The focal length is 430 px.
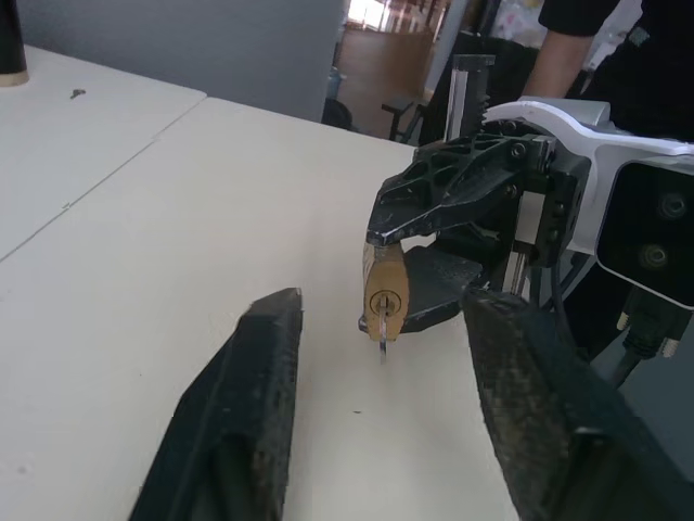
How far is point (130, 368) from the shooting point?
22.8 centimetres

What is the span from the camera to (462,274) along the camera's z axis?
151mm

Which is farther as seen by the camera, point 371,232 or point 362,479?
point 362,479

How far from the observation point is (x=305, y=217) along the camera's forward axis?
38.9cm

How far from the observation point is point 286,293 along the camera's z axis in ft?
0.367

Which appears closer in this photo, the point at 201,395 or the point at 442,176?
the point at 201,395

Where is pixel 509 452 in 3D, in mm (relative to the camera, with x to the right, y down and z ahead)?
(28, 32, 73)

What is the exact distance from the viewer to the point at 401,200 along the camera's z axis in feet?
0.389

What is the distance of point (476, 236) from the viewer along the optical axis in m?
0.167

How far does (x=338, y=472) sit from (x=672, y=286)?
0.530 feet

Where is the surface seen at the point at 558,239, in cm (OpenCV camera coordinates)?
(7.5, -0.9, 15.1)

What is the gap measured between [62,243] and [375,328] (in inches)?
10.72

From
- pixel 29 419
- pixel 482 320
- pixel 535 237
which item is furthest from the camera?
pixel 29 419

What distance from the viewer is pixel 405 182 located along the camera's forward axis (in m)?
0.120

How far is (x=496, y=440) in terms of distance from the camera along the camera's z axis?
0.078m

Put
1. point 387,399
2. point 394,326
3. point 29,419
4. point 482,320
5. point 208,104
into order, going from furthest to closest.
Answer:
point 208,104
point 387,399
point 29,419
point 394,326
point 482,320

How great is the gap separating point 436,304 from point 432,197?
0.130 ft

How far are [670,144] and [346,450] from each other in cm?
19.0

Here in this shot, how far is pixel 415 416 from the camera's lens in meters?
0.244

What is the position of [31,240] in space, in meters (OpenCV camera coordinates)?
(-0.215, -0.017, 0.289)

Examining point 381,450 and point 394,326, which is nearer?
point 394,326

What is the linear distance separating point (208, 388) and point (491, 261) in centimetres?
12.5

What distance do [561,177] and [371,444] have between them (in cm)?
15.9
